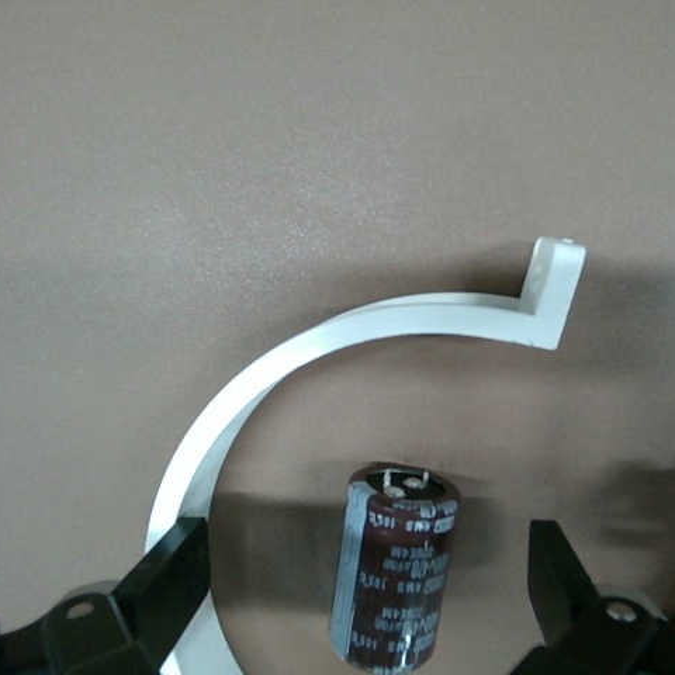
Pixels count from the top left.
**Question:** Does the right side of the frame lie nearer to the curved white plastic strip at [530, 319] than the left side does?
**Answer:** yes

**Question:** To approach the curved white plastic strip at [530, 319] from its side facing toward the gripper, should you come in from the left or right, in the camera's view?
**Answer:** left

